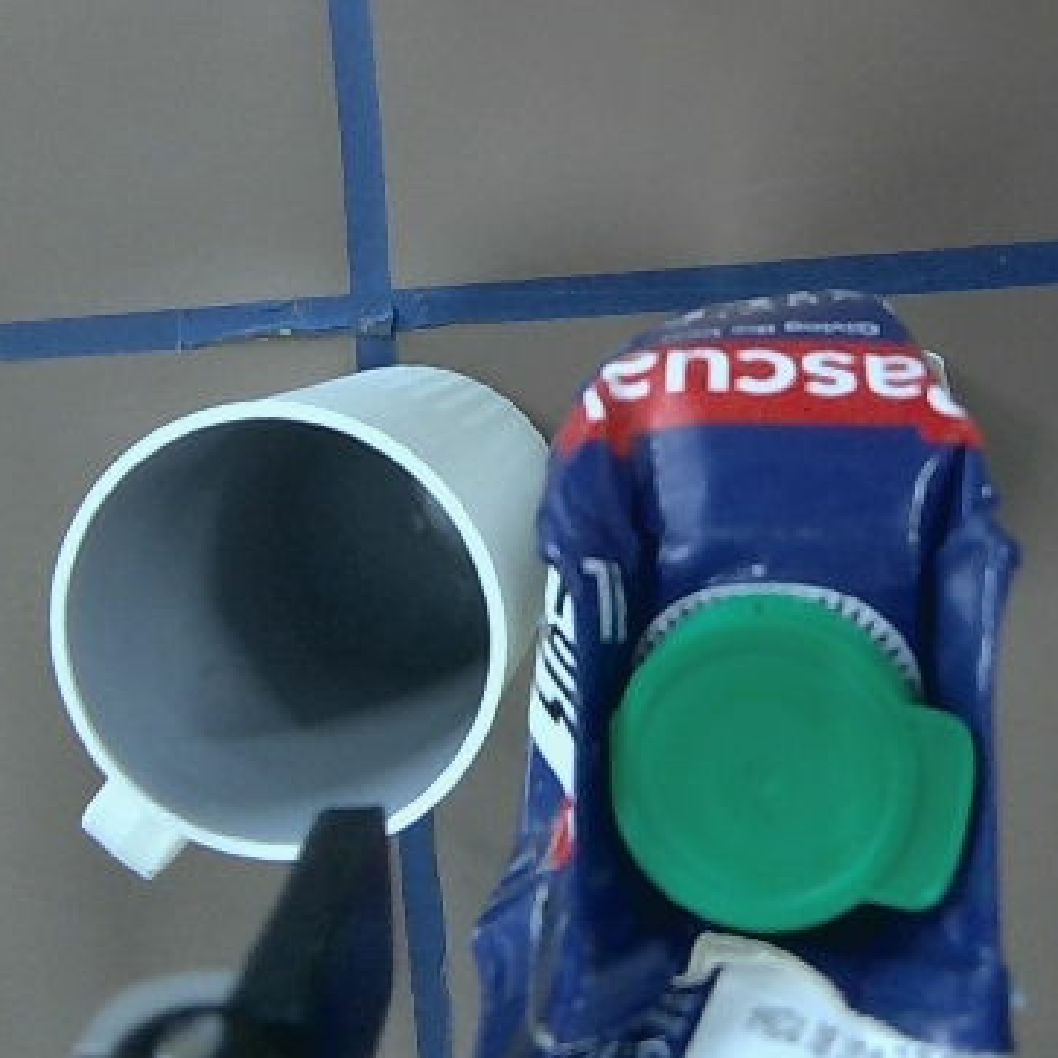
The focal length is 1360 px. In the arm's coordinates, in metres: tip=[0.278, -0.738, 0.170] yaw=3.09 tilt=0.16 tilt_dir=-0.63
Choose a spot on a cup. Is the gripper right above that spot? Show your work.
Cup: at (281, 645)
Going straight down, the gripper lands at: (723, 852)
Offset right in the picture ≈ -0.111 m
Offset up in the picture ≈ -0.010 m (measured parallel to the ground, though from here the point appears above the landing spot)
Picture right, in the arm's axes = (cos(yaw), sin(yaw)) = (cos(3.09), sin(3.09)) = (-0.999, 0.052)
Picture up, in the arm's axes = (-sin(yaw), cos(yaw)) = (-0.052, -0.999)
Move = offset right · picture right + offset up · picture up = -0.111 · (-0.999, 0.052) + (-0.010) · (-0.052, -0.999) = (0.111, 0.004) m
Goal = tip + move = (0.278, -0.738) + (0.111, 0.004) = (0.389, -0.734) m
Length of the move = √(0.111² + 0.004²) = 0.111 m
Lined up (within 0.02 m)? 0.111 ≥ 0.02, so no
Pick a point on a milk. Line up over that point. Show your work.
Milk: at (776, 683)
Going straight down, the gripper lands at: (723, 852)
Offset right in the picture ≈ 0.008 m
Offset up in the picture ≈ 0.026 m
Picture right, in the arm's axes = (cos(yaw), sin(yaw)) = (cos(3.09), sin(3.09)) = (-0.999, 0.052)
Picture up, in the arm's axes = (-sin(yaw), cos(yaw)) = (-0.052, -0.999)
Move = offset right · picture right + offset up · picture up = 0.008 · (-0.999, 0.052) + 0.026 · (-0.052, -0.999) = (-0.009, -0.026) m
Goal = tip + move = (0.278, -0.738) + (-0.009, -0.026) = (0.269, -0.764) m
Length of the move = √((-0.009)² + (-0.026)²) = 0.028 m
Lined up already (within 0.02 m)? 0.028 ≥ 0.02, so no
